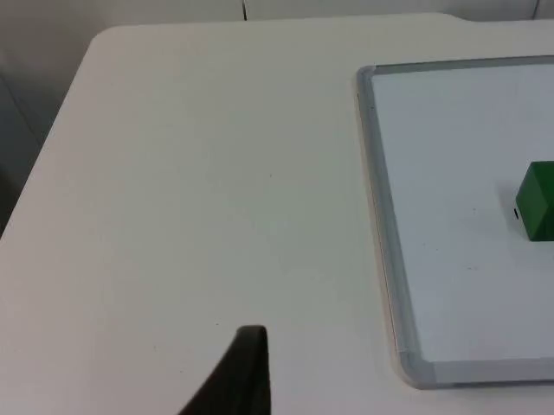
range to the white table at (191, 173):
546 millimeters
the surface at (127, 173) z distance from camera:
551 millimeters
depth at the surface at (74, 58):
790 millimeters
